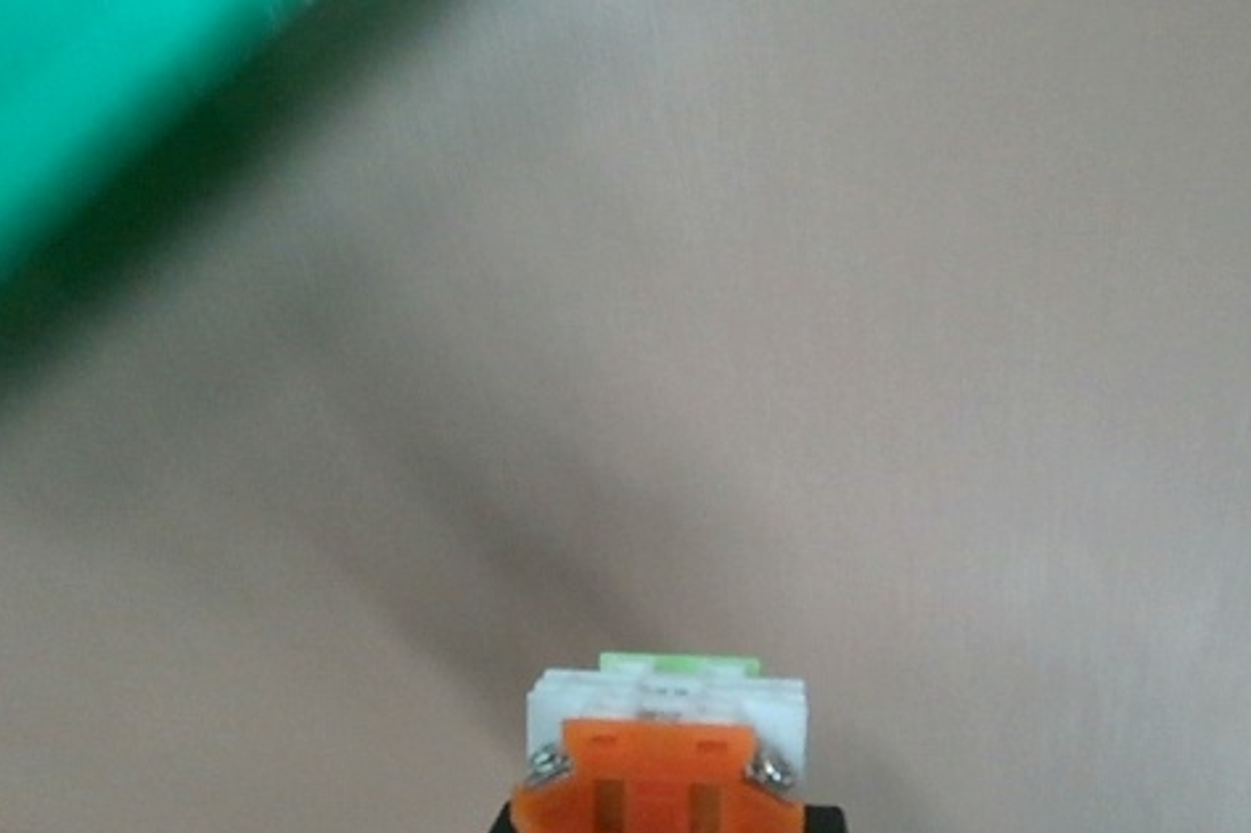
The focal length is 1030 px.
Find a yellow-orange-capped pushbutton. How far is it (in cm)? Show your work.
Location: (654, 797)
Edges: (517, 791), (799, 804)
Apparent size = √((799 - 517)² + (804 - 791)²) = 282 px
Physical size ≈ 3.5 cm
Distance = focal length × physical size / apparent size = 1030 × 3.5 / 282 = 12.8 cm
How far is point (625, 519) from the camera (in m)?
0.215
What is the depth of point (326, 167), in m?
0.206
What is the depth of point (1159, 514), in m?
0.212
